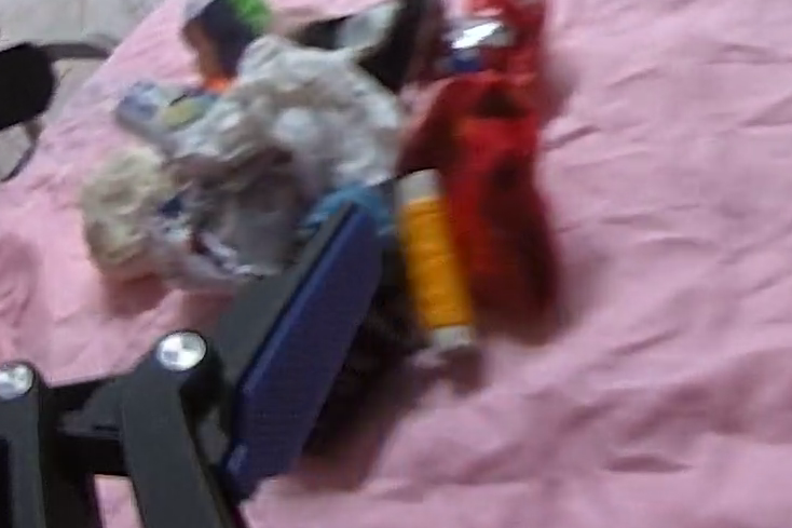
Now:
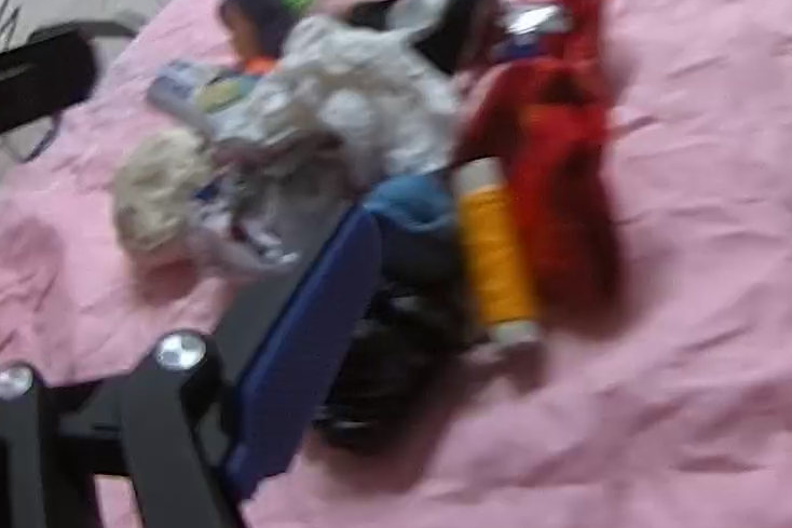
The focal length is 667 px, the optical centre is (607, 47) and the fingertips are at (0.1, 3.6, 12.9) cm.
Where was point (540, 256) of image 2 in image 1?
[475, 263]
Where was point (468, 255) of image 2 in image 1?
[409, 263]
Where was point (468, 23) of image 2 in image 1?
[413, 40]
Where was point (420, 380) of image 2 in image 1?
[365, 383]
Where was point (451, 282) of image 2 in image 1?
[394, 289]
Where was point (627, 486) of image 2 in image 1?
[559, 484]
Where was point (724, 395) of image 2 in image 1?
[652, 397]
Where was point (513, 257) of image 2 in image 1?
[450, 264]
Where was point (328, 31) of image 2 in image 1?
[279, 51]
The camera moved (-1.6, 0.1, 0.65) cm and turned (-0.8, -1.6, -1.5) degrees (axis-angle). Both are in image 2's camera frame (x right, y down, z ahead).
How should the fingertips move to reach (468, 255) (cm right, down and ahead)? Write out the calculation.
Same point in image 1: (409, 263)
Lens distortion: too large to triangulate
Estimated depth ≈ 18.6 cm
Right of the camera ≈ -4.1 cm
Down from the camera ≈ 6.1 cm
From the fingertips = (right, down, depth) − fingertips = (-4.1, 6.1, 18.6) − (0.1, 3.6, 12.9) = (-4.2, 2.5, 5.7) cm
Would closing now pinch that exact spot? no
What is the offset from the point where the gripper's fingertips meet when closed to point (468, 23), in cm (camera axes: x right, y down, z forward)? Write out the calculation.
Same point in image 1: (413, 40)
Lens distortion: too large to triangulate
Estimated depth ≈ 25.1 cm
Right of the camera = (x − centre x) × depth / focal length = (468 − 607) × 25.1 / 667 = -5.2 cm
Down from the camera = (y − centre y) × depth / focal length = (23 − 47) × 25.1 / 667 = -0.9 cm
From the fingertips = (right, down, depth) − fingertips = (-5.2, -0.9, 25.1) − (0.1, 3.6, 12.9) = (-5.3, -4.5, 12.2) cm
Would closing now pinch that exact spot? no
